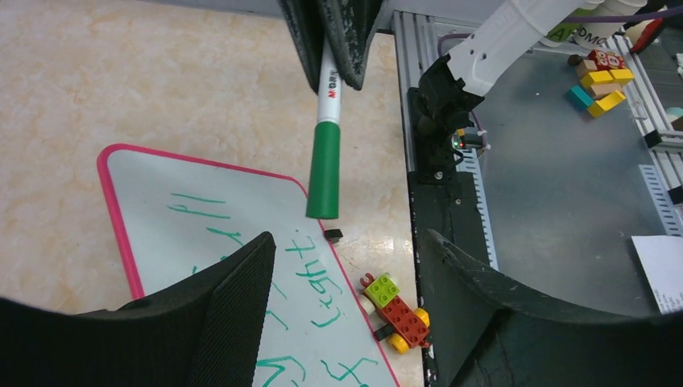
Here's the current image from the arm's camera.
pixel <80, 60> observed depth ... 0.57 meters
real distance pixel <80, 60> to the marker at <324, 169> ... 0.65 meters
excess range of pixel <610, 301> relative to the marker at <324, 169> ... 0.40 meters
measured depth of pixel <173, 290> ... 0.08 meters
